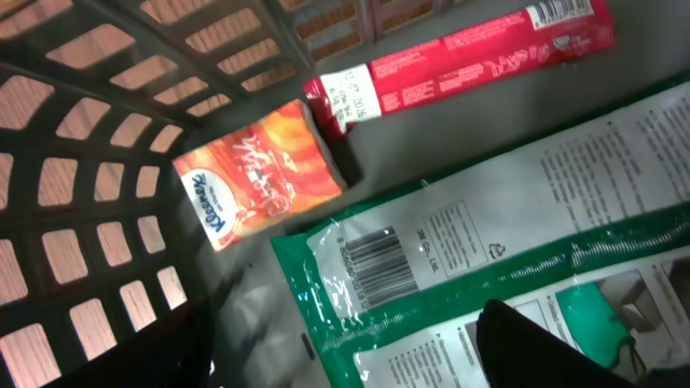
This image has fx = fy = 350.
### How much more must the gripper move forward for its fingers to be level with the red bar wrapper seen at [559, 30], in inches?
The red bar wrapper seen at [559, 30]: 4.7 in.

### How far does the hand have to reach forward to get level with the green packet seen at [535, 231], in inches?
Approx. 3.0 in.

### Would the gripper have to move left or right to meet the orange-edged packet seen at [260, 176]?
Left, as far as I can tell.

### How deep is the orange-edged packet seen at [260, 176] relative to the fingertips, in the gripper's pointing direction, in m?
Around 0.083 m to go.

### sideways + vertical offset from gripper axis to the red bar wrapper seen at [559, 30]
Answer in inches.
The alignment correction needed for the red bar wrapper seen at [559, 30] in the gripper's frame is 4.1 in to the right and 2.7 in up.

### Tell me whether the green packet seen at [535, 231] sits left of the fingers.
no

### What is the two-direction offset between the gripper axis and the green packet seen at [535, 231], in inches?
The alignment correction needed for the green packet seen at [535, 231] in the gripper's own frame is 3.7 in to the right and 0.8 in down.

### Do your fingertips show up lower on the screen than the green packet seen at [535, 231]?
Yes.

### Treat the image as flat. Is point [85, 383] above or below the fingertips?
In the image, point [85, 383] is below the fingertips.

